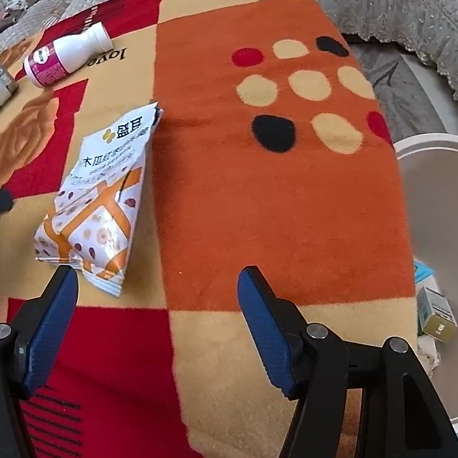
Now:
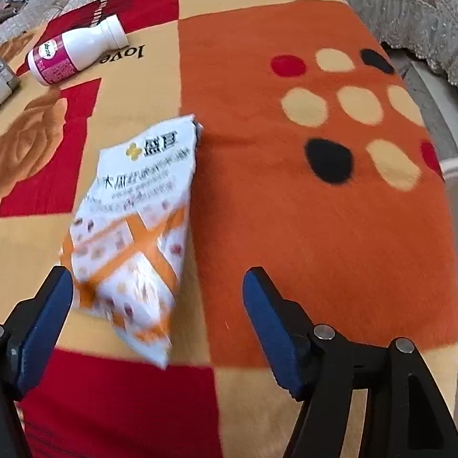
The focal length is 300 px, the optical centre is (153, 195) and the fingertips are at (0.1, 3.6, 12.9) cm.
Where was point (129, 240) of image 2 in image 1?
[95, 198]
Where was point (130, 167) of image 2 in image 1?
[105, 148]
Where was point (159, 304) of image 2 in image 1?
[115, 245]
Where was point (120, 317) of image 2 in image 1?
[87, 260]
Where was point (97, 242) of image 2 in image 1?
[73, 204]
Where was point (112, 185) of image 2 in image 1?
[90, 164]
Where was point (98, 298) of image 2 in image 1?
[69, 245]
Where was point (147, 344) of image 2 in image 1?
[106, 279]
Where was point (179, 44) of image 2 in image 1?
[156, 45]
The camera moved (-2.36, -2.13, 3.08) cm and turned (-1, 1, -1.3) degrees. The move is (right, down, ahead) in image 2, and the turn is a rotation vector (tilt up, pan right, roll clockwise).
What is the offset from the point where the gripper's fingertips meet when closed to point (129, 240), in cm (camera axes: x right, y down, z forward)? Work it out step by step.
Same point in image 1: (95, 198)
Lens distortion: small
With the camera's turn undone = (95, 198) rotated by (1, -1, 1.3) degrees = (90, 191)
Parallax in y = 191 - 240 = -49 px
Pixels from centre = 191 - 195 = -4 px
Depth = (focal length * move down - pixels from centre * move ahead) / parallax = (300 * (-2.13) - (-4) * 3.08) / (-49) = (-639 - (-12.32)) / (-49) = -626.68 / (-49) = 12.8 cm
Right of the camera = (x - centre x) * depth / focal length = (129 - 153) * 12.8 / 300 = -1.0 cm
Down from the camera = (y - centre y) * depth / focal length = (240 - 195) * 12.8 / 300 = 1.9 cm
From the fingertips = (right, down, depth) - fingertips = (-1.0, 1.9, 12.8) - (0.1, 3.6, 12.9) = (-1.1, -1.7, -0.1) cm
If I closed now, would that point be between the fingertips? maybe
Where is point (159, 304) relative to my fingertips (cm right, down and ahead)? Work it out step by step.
Same point in image 1: (115, 245)
Lens distortion: small
With the camera's turn undone = (115, 245) rotated by (1, -1, 1.3) degrees = (109, 239)
Parallax in y = 239 - 304 = -65 px
Pixels from centre = 239 - 195 = 44 px
Depth = (focal length * move down - pixels from centre * move ahead) / parallax = (300 * (-2.13) - 44 * 3.08) / (-65) = (-639 - 135.52) / (-65) = -774.52 / (-65) = 11.9 cm
Right of the camera ≈ 0.3 cm
Down from the camera ≈ 4.5 cm
From the fingertips = (right, down, depth) - fingertips = (0.3, 4.5, 11.9) - (0.1, 3.6, 12.9) = (0.2, 0.9, -1.0) cm
If I closed now, would that point be between the fingertips? yes
